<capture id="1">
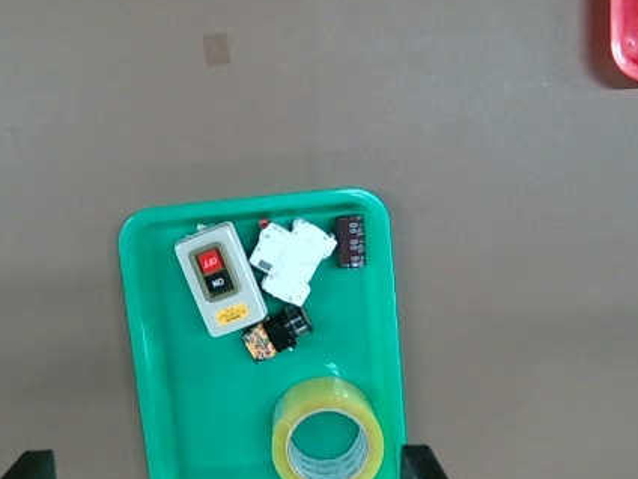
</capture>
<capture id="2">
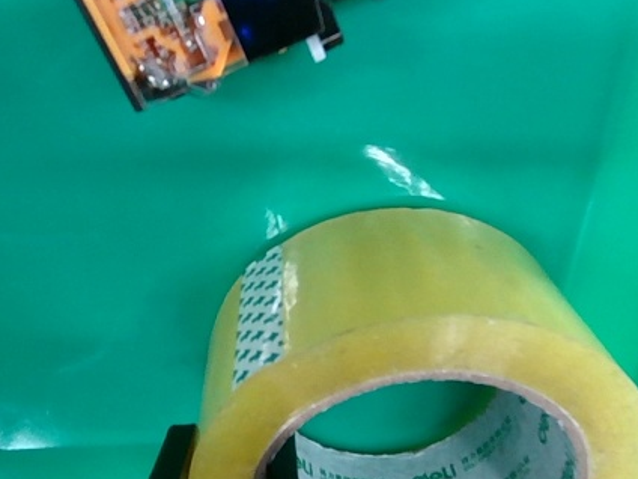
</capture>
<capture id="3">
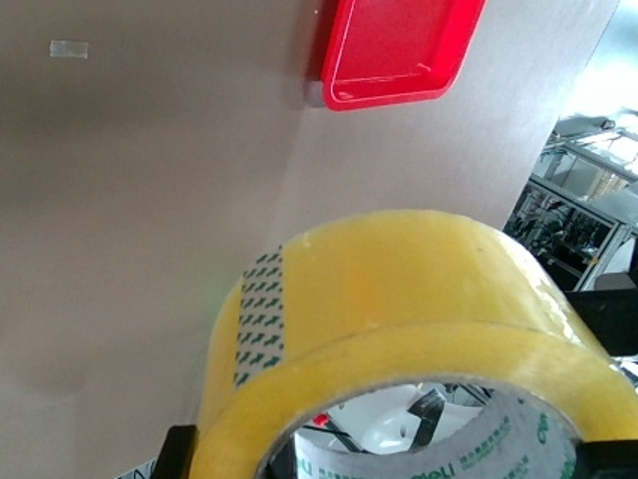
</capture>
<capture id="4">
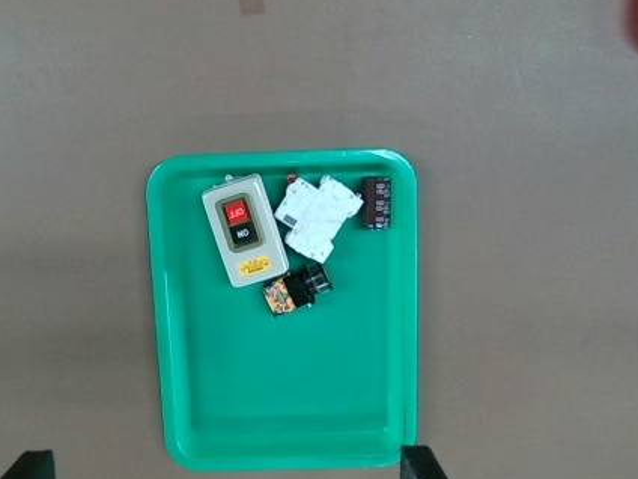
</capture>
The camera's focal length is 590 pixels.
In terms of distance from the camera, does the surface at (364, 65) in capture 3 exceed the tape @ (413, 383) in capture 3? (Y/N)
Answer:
Y.
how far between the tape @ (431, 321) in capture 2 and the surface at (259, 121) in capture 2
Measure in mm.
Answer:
66 millimeters
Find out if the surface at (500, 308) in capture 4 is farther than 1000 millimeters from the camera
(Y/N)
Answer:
N.
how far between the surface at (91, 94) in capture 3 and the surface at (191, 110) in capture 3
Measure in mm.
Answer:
Somewhere around 112 millimeters.
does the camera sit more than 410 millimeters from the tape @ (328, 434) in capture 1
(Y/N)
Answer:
Y.
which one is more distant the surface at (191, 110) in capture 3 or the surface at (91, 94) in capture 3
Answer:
The more distant is the surface at (191, 110) in capture 3.
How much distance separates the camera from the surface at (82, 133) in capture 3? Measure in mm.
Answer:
Roughly 502 millimeters.
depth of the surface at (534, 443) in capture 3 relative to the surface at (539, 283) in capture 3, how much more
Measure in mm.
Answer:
Around 29 millimeters deeper.
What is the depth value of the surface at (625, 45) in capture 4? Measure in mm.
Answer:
Around 589 millimeters.
